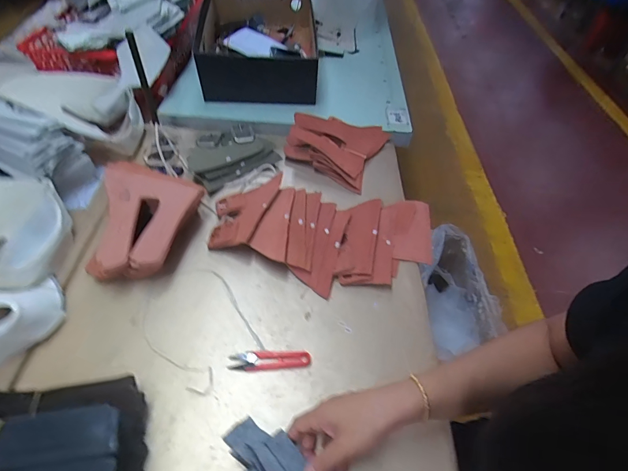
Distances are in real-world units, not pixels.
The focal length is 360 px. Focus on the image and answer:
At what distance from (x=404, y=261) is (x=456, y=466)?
0.910 ft

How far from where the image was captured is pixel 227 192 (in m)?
0.66

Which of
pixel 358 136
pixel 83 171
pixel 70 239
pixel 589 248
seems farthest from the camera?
pixel 589 248

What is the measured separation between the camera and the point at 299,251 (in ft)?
1.82

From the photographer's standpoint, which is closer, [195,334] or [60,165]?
[195,334]

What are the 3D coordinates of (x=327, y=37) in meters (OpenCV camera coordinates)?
(0.037, -0.539, 0.982)

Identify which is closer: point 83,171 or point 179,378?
point 179,378

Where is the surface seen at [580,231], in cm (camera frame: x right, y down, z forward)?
(112.5, -1.8, 149.6)

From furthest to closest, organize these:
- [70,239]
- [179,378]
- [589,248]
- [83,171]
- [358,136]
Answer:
[589,248], [358,136], [83,171], [70,239], [179,378]

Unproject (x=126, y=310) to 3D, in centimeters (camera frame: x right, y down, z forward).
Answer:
(-25.7, 10.3, 50.5)

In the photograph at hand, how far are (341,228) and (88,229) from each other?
39.6 centimetres

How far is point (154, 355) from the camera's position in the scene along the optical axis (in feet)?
1.55

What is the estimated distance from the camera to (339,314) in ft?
1.70

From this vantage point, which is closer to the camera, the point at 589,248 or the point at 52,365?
the point at 52,365

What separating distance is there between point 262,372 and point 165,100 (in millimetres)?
645

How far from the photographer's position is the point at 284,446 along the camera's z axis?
1.273ft

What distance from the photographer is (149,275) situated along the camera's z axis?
52.2 cm

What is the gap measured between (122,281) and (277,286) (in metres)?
0.22

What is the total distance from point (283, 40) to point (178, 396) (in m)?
0.81

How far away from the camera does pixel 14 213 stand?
1.808 feet

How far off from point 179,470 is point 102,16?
0.85m

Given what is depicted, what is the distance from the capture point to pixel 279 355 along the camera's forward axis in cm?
47.3

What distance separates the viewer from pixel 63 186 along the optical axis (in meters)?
0.61
